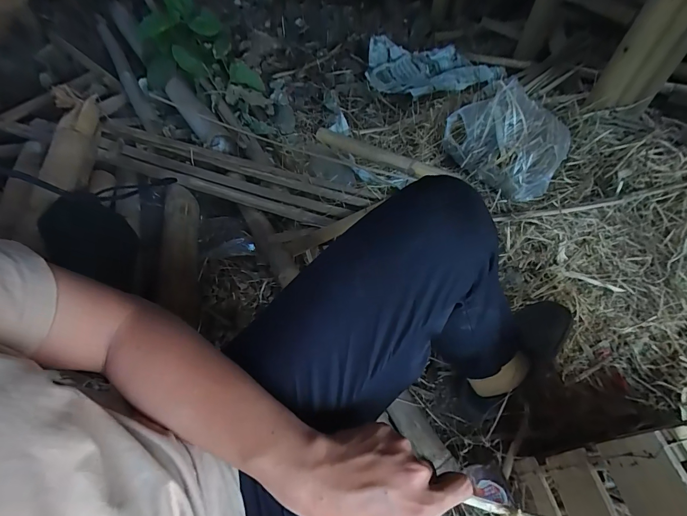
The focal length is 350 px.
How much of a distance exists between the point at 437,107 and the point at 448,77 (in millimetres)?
380

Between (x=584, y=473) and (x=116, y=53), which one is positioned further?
(x=116, y=53)

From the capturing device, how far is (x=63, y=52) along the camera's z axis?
114.9 cm

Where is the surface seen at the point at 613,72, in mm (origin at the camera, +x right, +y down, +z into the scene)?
(812, -556, 1049)

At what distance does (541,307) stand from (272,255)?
1.909 feet

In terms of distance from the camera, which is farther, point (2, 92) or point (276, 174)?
point (2, 92)

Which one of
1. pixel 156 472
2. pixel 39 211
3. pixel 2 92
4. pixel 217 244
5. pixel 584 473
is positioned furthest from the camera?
pixel 2 92

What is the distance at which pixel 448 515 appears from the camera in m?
0.549

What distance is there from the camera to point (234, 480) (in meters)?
0.325

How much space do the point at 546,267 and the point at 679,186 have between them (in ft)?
1.494

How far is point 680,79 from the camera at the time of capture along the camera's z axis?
46.40 inches

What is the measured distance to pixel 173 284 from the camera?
0.734m

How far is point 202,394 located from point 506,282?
732 millimetres

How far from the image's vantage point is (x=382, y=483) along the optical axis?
27.7 centimetres

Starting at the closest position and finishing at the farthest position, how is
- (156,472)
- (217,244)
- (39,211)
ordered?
(156,472) < (39,211) < (217,244)

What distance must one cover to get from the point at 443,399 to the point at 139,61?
135.2cm

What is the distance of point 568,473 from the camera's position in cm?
46.0

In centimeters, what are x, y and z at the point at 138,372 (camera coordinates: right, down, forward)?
(-18.3, 10.2, 31.2)

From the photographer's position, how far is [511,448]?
0.618m

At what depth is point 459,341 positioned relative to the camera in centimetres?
45.7

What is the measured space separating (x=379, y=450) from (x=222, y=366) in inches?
6.27

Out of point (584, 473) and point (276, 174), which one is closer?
point (584, 473)

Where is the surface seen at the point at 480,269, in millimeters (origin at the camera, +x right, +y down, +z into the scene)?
(131, 11, 335)
